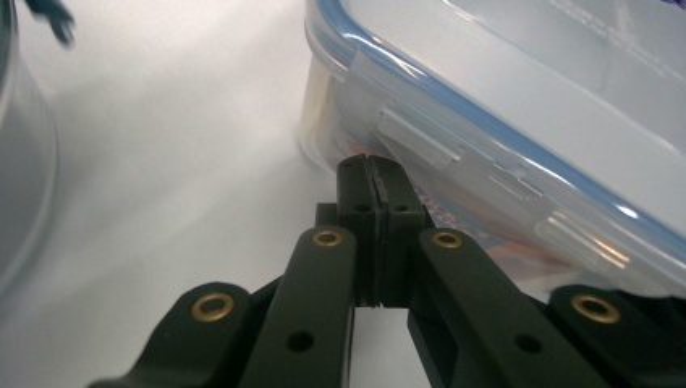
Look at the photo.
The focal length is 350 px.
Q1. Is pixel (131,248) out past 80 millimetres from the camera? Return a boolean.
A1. true

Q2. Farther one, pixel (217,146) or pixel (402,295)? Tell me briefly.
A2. Pixel (217,146) is further away.

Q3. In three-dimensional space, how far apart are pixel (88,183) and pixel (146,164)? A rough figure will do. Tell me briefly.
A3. Roughly 20 millimetres in a straight line.

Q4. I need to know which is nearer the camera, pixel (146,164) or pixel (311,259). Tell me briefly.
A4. pixel (311,259)

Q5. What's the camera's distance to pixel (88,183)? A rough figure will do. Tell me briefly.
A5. About 128 millimetres.

